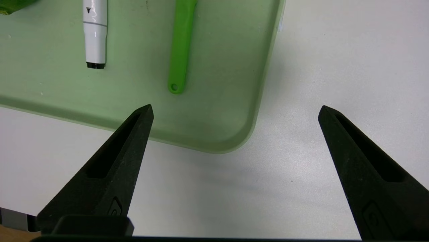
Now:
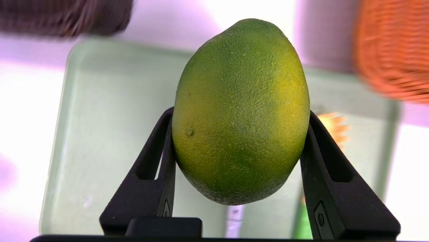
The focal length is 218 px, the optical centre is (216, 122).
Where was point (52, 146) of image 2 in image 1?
out of view
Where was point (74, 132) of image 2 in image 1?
out of view
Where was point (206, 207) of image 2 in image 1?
[69, 18]
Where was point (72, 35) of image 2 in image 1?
out of view
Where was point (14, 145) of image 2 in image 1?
out of view
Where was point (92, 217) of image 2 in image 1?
out of view
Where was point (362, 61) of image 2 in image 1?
out of view
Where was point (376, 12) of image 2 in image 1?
out of view
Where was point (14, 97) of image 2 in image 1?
out of view
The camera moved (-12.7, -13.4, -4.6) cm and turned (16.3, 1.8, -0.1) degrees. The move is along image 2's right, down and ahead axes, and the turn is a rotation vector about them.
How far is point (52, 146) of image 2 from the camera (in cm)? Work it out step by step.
Match in image 1: out of view, so can't triangulate
Depth by eye ~ 27.7 cm
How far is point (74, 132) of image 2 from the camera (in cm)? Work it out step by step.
Match in image 1: out of view, so can't triangulate
Depth by eye ~ 27.2 cm
